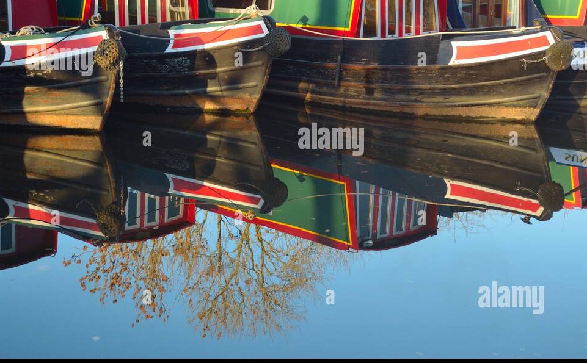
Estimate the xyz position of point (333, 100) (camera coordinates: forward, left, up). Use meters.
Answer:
(12.55, -0.50, 1.02)

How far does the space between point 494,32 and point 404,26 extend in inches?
59.0

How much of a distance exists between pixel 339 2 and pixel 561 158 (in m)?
3.67

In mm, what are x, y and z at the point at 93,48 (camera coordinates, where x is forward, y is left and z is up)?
(10538, 2107, 1402)

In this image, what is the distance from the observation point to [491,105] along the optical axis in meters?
11.8

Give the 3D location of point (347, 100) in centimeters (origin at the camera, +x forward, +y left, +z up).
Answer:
(1242, -68, 102)

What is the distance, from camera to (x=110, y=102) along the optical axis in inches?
429

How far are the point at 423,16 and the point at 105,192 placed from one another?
224 inches

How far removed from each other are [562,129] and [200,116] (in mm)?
4333

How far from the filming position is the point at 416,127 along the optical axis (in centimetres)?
1173

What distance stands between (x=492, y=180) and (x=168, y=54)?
13.6 feet

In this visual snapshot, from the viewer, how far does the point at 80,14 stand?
12.7 metres

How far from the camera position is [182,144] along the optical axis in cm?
1072

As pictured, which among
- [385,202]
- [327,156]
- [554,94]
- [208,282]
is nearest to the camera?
[208,282]

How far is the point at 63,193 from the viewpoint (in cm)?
884

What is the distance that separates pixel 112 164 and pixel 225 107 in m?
2.50

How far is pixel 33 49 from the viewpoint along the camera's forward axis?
10633 millimetres

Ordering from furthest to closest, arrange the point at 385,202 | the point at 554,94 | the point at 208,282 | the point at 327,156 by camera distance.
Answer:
the point at 554,94, the point at 327,156, the point at 385,202, the point at 208,282

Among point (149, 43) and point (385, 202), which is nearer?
point (385, 202)

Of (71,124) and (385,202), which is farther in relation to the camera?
(71,124)

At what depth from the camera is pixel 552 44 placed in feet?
35.9

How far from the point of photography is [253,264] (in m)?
7.50
